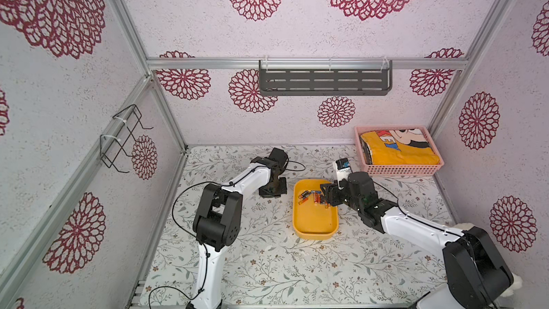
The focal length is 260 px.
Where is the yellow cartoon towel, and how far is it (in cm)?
(412, 146), 114.2 cm
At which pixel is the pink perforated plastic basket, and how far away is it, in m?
(383, 150), 1.091 m
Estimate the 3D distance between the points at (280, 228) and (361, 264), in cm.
31.3
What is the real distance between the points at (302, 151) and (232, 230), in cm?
71.8
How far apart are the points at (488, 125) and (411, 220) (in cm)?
59.0
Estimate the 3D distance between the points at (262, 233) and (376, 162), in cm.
54.8
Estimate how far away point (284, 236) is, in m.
0.946
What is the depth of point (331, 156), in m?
1.206
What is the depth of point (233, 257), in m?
0.896
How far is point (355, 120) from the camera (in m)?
1.194
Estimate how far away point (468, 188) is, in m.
1.007
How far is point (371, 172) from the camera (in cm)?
110.4
